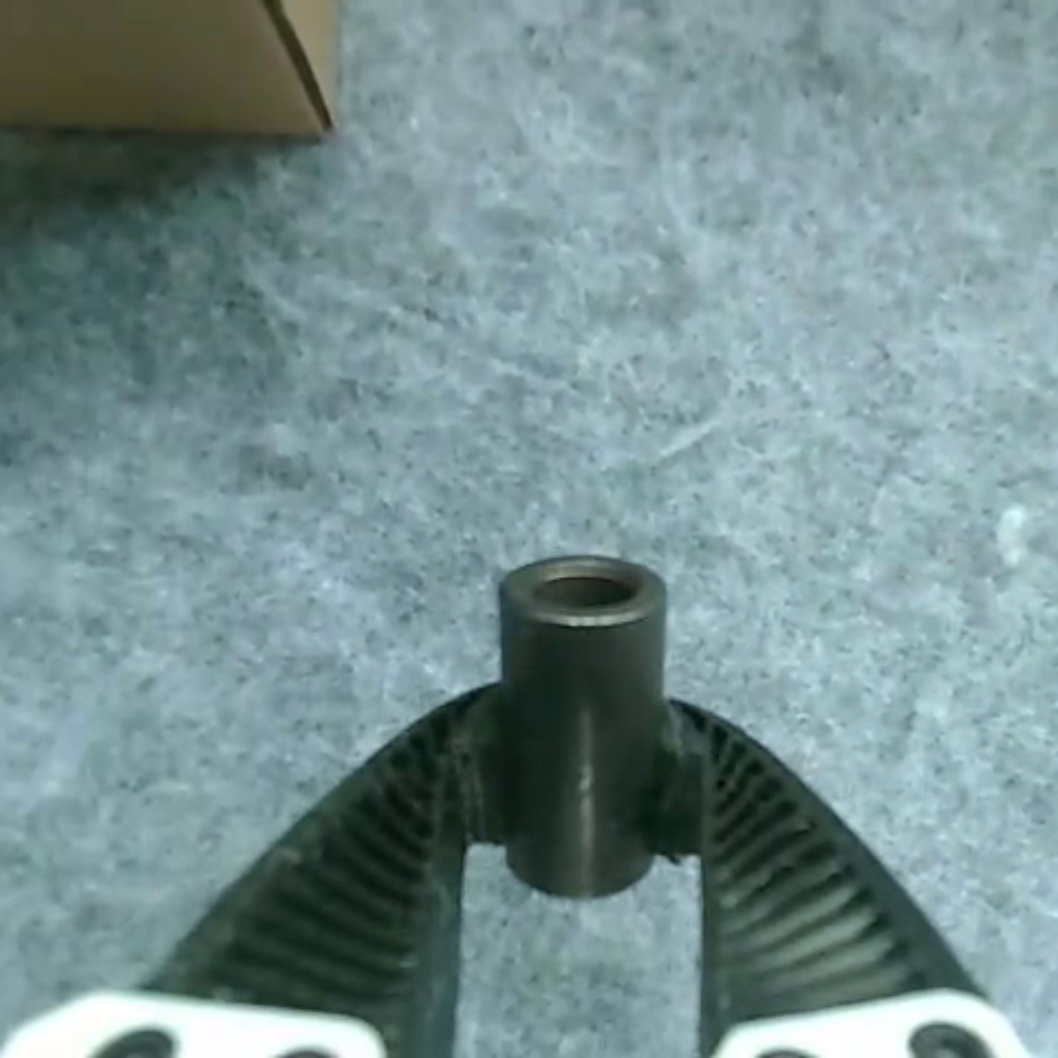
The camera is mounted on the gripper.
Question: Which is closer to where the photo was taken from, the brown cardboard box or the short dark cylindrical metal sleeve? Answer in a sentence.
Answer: It looks like the short dark cylindrical metal sleeve is nearer.

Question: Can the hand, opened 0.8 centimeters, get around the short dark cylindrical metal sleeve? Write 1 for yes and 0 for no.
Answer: 0

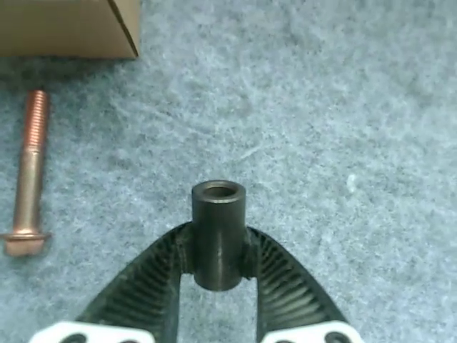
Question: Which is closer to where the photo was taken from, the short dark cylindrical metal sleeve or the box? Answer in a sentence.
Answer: It looks like the short dark cylindrical metal sleeve is nearer.

